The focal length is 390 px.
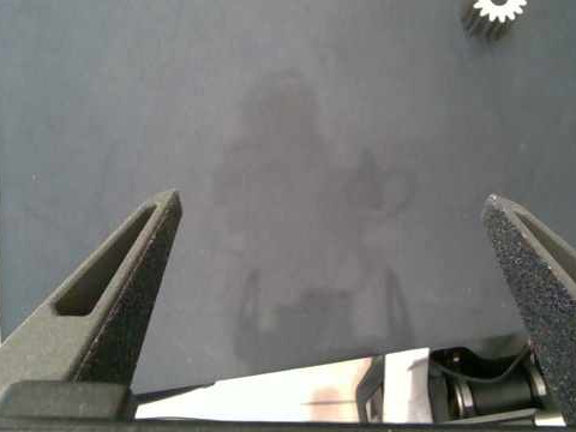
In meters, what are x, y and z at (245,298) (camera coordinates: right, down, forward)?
(-0.033, 0.065, 0.309)

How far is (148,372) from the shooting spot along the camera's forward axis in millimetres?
305

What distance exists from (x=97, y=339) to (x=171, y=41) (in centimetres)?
33.4

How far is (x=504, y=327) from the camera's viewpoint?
29.3 cm

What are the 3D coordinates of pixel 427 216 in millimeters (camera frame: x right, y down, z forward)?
(113, 0, 310)

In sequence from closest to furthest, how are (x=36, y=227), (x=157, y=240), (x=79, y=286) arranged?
1. (x=79, y=286)
2. (x=157, y=240)
3. (x=36, y=227)

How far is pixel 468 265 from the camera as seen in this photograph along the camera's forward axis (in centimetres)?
30.2

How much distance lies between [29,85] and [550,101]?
450 millimetres

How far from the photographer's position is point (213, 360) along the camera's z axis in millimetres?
303

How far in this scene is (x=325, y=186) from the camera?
31.9 cm

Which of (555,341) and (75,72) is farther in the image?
(75,72)

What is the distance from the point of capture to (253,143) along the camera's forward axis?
32.8 cm

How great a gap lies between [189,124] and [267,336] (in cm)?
18.8

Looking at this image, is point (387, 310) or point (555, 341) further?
point (387, 310)

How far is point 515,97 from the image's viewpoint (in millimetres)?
320

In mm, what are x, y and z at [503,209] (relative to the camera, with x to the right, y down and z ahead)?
(62, -2, 110)

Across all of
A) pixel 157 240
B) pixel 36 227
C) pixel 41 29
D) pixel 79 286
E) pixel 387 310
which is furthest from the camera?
pixel 41 29

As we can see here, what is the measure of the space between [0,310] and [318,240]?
10.31 inches

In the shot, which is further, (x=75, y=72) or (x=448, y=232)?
(x=75, y=72)

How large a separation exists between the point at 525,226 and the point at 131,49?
0.351 metres

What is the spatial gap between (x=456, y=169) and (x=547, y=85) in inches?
4.30

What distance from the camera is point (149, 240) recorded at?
0.099 m

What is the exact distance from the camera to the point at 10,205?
33.1 cm
